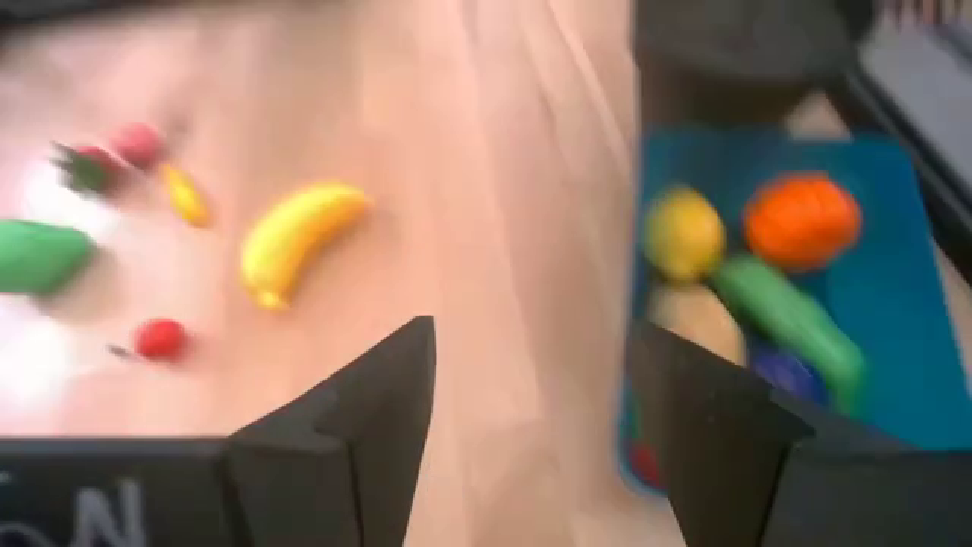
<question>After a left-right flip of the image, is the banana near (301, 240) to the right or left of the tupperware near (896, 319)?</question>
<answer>right</answer>
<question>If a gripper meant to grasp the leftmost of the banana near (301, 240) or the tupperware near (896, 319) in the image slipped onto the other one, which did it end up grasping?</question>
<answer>the tupperware</answer>
